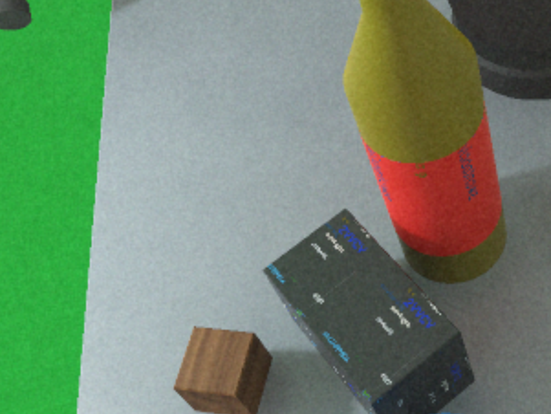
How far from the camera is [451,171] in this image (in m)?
0.548

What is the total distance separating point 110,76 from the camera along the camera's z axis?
85.7cm

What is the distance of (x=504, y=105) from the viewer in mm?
725

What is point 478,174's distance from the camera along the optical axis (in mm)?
568

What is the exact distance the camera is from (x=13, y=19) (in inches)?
32.23

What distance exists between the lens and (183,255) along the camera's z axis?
736 mm

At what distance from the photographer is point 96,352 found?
0.714m

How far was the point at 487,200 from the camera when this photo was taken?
596mm
